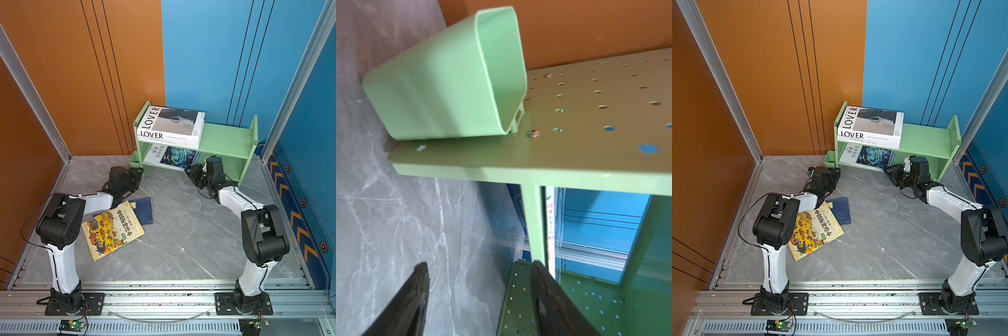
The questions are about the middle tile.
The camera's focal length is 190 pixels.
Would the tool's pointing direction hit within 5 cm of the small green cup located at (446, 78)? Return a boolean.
False
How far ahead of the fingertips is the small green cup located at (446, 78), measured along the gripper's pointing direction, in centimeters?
5.1 cm
